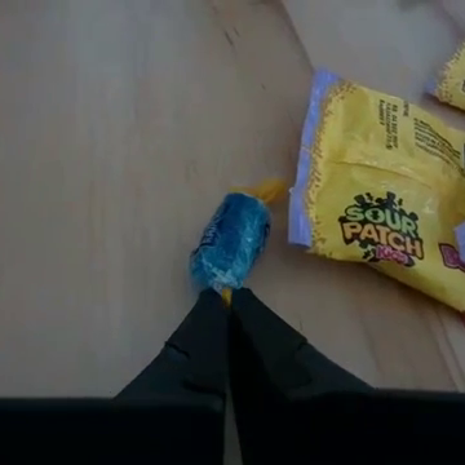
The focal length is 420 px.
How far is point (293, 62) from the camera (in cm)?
17.3
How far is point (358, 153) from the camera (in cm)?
12.9
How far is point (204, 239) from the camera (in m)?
0.113
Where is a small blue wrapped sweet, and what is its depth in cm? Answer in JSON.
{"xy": [229, 242], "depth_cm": 10.9}
